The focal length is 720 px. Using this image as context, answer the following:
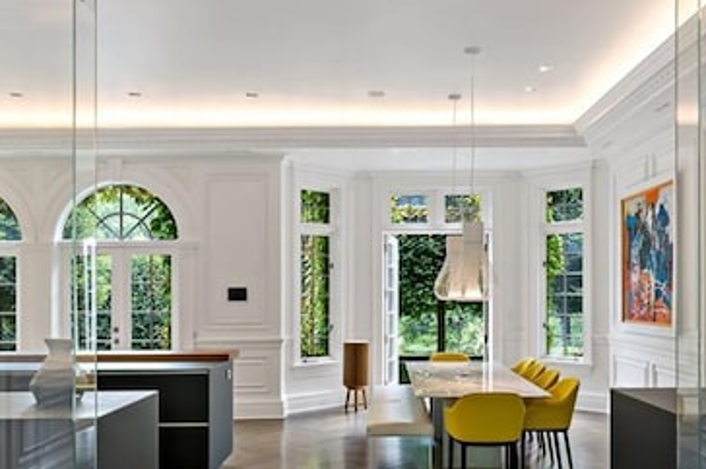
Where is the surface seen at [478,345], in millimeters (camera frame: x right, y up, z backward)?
(1937, -1726, -10950)

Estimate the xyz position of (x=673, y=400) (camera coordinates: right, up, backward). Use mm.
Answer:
(1614, -832, -3496)

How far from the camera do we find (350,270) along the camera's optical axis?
9596 millimetres

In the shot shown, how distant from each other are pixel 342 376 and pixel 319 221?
6.77 ft

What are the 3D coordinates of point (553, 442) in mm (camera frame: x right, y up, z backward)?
(1854, -1924, -6446)

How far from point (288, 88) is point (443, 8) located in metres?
2.43

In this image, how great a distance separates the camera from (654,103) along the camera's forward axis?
6.34 metres

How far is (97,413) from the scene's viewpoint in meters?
3.43

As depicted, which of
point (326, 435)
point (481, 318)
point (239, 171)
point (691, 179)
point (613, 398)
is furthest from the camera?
point (481, 318)

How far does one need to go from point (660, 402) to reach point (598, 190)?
19.1ft

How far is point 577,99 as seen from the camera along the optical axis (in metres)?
7.43

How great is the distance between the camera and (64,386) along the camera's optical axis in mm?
3195

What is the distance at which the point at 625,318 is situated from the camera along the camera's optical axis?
8.13 meters

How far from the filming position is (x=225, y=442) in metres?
5.74

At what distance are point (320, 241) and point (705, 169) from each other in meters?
6.57

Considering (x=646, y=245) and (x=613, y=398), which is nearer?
(x=613, y=398)

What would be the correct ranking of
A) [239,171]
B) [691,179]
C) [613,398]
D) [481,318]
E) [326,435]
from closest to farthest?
[691,179] < [613,398] < [326,435] < [239,171] < [481,318]

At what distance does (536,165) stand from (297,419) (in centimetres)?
444

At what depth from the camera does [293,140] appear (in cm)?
827

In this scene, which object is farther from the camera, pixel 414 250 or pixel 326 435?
pixel 414 250

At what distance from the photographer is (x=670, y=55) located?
5489 mm

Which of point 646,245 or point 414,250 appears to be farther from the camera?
point 414,250

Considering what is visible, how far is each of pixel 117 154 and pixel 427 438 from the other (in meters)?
5.27
